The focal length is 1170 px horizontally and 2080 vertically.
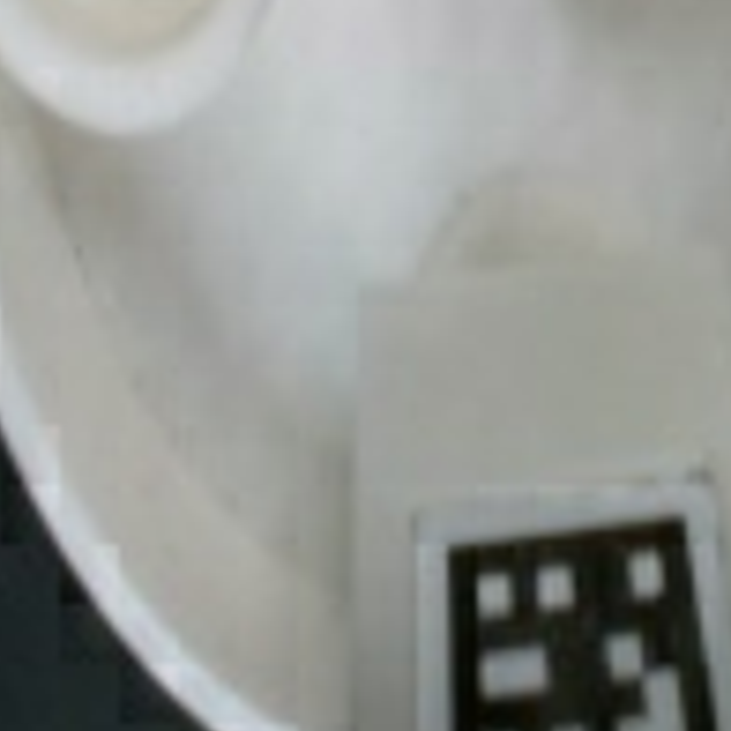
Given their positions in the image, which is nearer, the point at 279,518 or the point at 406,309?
the point at 406,309

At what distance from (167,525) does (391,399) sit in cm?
4.4

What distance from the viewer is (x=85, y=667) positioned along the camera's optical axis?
15.8 cm

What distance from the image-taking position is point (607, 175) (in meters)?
0.134

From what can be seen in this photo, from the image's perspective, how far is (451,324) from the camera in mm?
96

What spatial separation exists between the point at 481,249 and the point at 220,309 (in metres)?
0.030

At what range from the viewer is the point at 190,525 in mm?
132

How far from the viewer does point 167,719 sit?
0.158 metres

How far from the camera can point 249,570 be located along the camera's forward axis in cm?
13.3

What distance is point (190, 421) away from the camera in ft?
0.449

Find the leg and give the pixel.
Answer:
[600, 712]

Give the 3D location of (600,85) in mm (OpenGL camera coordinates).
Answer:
(27, 18, -132)

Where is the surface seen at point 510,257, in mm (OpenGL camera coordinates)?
(16, 7, -134)

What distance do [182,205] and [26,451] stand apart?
0.025 metres

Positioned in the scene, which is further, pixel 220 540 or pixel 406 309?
pixel 220 540

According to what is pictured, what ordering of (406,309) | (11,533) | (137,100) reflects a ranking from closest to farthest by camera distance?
(406,309)
(137,100)
(11,533)

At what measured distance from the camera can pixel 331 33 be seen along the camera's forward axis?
13.4 centimetres

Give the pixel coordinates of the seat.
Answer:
(413, 264)
